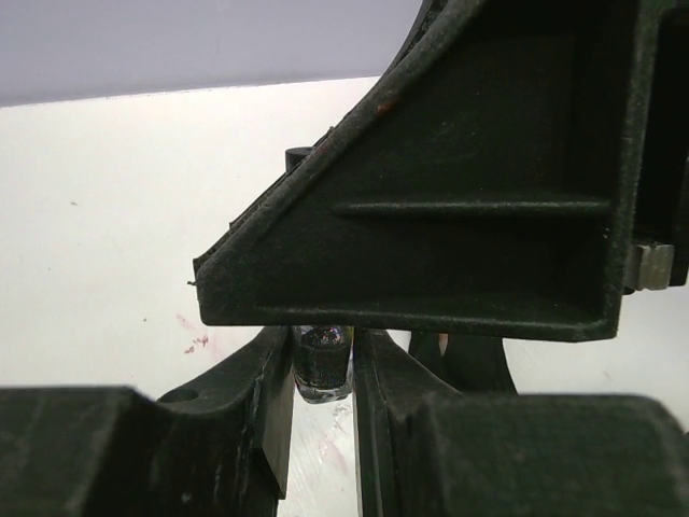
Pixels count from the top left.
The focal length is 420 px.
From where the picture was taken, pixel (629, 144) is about 6.7 centimeters away.
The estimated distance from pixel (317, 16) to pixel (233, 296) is 69.8 centimeters.
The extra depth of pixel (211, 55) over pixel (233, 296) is 54.8 centimeters.
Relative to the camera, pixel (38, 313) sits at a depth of 39.5 centimeters.
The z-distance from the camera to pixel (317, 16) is 66.0 centimeters.
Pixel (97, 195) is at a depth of 49.1 centimeters.
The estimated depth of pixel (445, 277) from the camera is 8.6 centimeters.
